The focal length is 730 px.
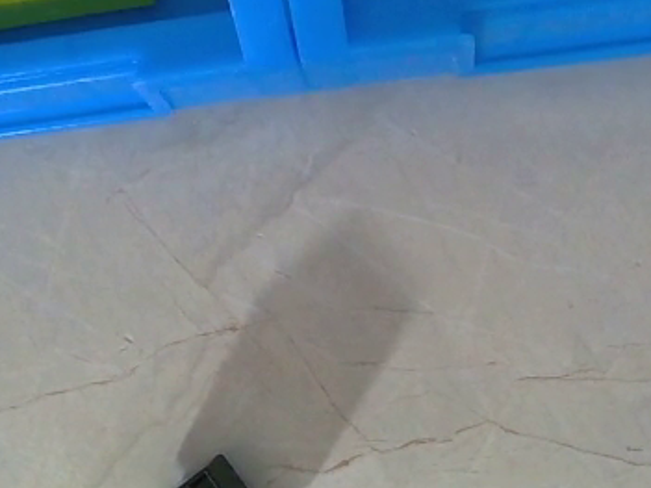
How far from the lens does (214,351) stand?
229 mm

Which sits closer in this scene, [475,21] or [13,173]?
[475,21]

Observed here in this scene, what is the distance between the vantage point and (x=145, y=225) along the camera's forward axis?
0.233m

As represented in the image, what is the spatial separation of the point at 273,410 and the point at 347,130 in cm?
9.1

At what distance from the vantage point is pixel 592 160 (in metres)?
0.222

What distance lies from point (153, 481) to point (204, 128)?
0.114 metres

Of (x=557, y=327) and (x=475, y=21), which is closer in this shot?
(x=475, y=21)

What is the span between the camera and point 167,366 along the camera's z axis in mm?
230

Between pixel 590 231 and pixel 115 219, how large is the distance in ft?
0.485

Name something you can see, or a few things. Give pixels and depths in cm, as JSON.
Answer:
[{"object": "worktop", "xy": [546, 277], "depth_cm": 22.1}]

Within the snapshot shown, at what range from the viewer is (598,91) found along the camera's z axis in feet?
0.731

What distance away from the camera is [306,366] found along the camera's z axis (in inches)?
8.91

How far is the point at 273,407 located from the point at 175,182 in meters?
0.078

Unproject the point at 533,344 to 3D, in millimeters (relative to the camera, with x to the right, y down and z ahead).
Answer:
(62, 30, 221)

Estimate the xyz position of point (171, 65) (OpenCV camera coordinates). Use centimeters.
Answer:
(-3.8, -4.3, 17.7)

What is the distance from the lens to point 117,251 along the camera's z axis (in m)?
0.234

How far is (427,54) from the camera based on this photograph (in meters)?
0.180

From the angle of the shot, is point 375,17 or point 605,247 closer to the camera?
point 375,17
